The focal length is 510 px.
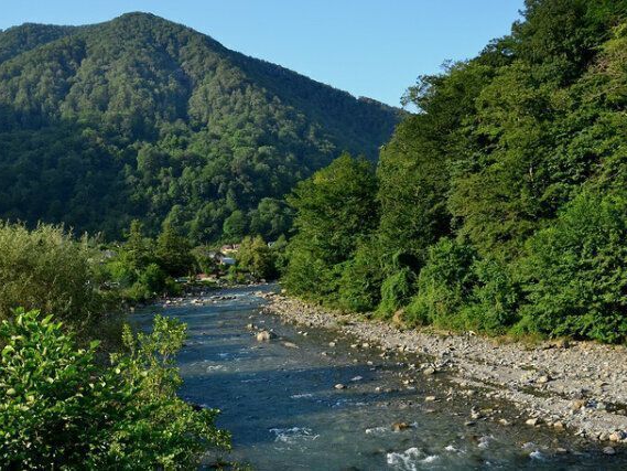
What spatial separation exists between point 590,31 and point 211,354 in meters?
27.6

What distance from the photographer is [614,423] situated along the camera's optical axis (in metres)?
14.2

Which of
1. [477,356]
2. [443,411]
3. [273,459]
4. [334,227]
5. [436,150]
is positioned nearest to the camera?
[273,459]

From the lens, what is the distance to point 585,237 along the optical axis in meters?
21.6

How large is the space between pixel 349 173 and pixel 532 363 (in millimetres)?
24656

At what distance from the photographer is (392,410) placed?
1727 cm

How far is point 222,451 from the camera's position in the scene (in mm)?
14667

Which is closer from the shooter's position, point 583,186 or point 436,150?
point 583,186

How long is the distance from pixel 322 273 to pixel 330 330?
1017 cm

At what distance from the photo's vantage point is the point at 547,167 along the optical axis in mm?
25883

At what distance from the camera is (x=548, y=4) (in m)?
30.3

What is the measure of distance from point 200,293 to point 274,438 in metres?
51.3

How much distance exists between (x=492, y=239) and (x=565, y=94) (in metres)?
8.33

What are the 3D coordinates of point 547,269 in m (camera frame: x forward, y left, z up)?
(22.94, -10.51, -1.54)

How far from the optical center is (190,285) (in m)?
71.9

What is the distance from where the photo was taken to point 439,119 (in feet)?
112

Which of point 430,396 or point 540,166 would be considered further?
point 540,166

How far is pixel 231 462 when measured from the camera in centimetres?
1374

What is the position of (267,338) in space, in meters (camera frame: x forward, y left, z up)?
(31.40, 2.82, -6.27)

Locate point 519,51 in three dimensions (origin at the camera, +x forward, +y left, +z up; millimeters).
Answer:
(32216, -13007, 11607)

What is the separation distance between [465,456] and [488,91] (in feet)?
72.0

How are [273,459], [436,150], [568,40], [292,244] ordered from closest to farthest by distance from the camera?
[273,459] → [568,40] → [436,150] → [292,244]
